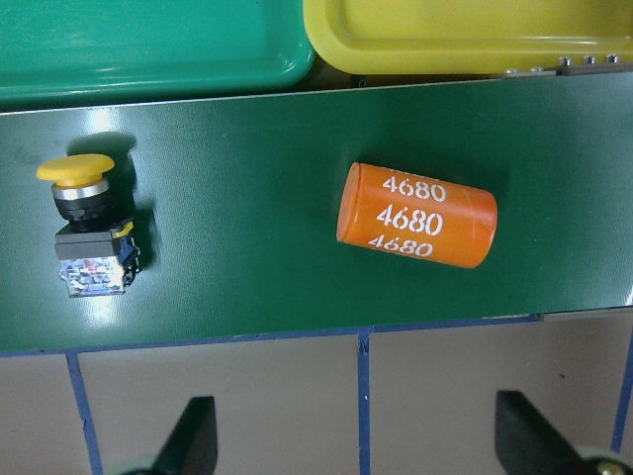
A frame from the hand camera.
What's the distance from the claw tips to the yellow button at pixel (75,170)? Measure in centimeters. 19.0 cm.
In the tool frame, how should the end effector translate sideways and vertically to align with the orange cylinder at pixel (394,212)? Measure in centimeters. 2.8 cm right, then 6.2 cm up.
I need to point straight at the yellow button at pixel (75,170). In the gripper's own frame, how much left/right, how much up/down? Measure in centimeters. 14.2 cm left, then 8.3 cm up.
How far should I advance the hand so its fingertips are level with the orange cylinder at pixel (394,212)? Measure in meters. 0.090 m.
